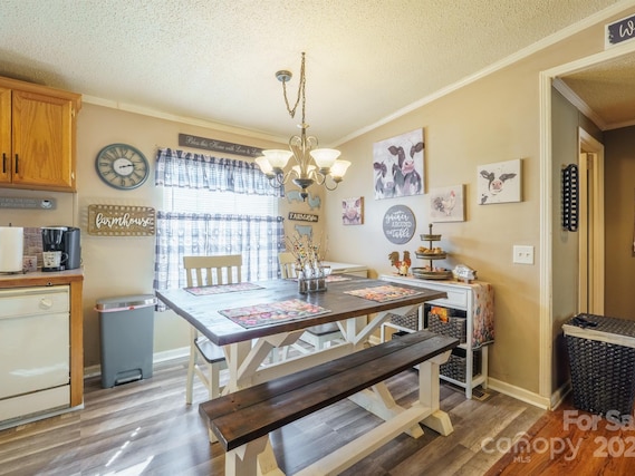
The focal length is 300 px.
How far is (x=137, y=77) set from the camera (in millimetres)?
2489

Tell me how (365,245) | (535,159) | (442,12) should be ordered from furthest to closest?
(365,245) → (535,159) → (442,12)

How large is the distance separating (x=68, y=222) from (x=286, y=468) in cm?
266

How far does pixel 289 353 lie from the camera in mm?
3135

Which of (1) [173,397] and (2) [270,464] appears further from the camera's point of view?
(1) [173,397]

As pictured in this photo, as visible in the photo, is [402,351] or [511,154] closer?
[402,351]

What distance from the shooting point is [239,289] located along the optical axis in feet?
7.31

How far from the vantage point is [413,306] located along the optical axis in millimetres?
1986

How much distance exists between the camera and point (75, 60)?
2255 millimetres

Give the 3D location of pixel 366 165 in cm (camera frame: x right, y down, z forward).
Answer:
(60, -89, 371)

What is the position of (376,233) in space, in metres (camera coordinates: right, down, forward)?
(0.70, -0.05, 3.59)

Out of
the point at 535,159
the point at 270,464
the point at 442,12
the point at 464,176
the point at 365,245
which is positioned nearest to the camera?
the point at 270,464

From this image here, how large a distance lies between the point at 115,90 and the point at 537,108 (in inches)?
135

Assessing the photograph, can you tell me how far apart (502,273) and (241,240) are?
2.63 metres

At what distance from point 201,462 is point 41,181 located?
7.54 feet

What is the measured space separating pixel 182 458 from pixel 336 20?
2742 mm

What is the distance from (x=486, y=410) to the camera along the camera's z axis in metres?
2.18

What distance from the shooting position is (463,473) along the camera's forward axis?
162 cm

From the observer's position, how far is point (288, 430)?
198 cm

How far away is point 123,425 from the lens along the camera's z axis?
204 centimetres

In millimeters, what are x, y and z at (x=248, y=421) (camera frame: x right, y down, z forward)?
(-272, 725, 1201)

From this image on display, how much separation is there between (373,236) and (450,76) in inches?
70.4
